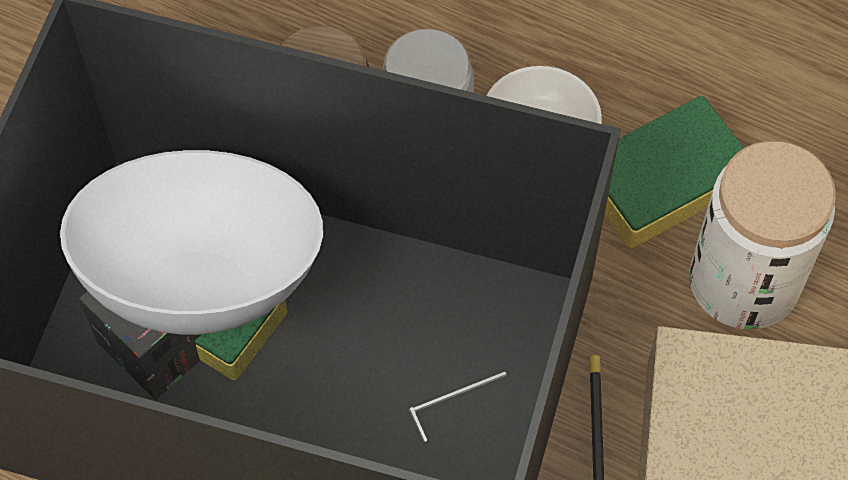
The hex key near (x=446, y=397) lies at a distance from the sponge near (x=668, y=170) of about 0.24 m.
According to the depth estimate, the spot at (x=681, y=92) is 1.36 m from the camera.
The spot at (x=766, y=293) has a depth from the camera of 1.21 m.
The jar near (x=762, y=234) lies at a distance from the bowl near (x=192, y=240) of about 0.39 m.
